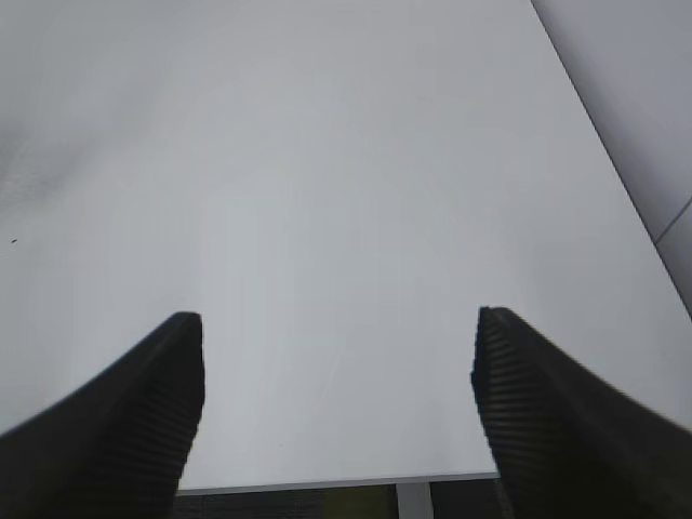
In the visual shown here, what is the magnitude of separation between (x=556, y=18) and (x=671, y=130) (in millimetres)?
222

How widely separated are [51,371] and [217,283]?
4.77 inches

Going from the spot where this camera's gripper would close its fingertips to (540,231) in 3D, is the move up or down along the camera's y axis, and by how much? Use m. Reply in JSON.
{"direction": "up", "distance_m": 0.032}

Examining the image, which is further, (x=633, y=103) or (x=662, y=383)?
(x=633, y=103)

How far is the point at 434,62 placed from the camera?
573 mm

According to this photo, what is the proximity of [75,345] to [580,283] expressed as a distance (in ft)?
1.220

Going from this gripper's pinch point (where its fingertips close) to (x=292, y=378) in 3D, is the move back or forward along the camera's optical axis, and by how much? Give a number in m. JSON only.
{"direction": "forward", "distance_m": 0.238}

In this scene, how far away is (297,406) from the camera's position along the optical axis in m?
0.349

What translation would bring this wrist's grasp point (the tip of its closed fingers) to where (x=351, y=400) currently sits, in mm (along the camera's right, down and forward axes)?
(3, 81, 231)

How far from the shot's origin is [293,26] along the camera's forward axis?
1.965 feet

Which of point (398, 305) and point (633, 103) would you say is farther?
point (633, 103)

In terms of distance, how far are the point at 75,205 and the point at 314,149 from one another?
0.674 feet

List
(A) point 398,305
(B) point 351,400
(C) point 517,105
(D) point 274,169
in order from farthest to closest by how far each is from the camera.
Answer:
(C) point 517,105, (D) point 274,169, (A) point 398,305, (B) point 351,400

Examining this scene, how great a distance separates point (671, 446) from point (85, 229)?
43.4 cm

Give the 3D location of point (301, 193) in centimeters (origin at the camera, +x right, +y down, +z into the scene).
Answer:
(-4.1, -4.0, 45.6)

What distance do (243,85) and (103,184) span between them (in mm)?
170

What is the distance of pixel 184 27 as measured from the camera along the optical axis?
0.587 meters

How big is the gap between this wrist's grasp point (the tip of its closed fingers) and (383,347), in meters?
0.261

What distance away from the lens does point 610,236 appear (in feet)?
1.454

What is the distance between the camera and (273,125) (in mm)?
503

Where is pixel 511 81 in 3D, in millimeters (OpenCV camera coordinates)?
(171, -166, 558)

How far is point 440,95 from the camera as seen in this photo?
0.540 meters

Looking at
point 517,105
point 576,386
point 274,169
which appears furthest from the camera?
point 517,105

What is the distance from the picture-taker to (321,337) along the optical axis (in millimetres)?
378

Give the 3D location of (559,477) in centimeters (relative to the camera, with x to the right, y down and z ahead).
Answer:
(3.2, 3.6, 8.2)

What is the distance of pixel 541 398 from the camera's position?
0.088 metres
